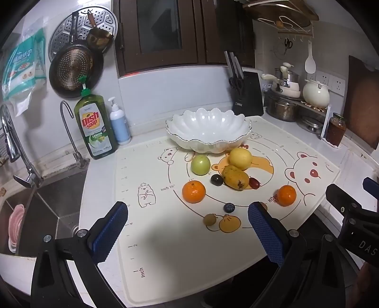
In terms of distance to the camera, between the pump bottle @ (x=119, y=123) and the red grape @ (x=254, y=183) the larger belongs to the pump bottle.
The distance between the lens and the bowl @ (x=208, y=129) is 550 mm.
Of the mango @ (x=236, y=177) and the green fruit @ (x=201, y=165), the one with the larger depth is the green fruit.
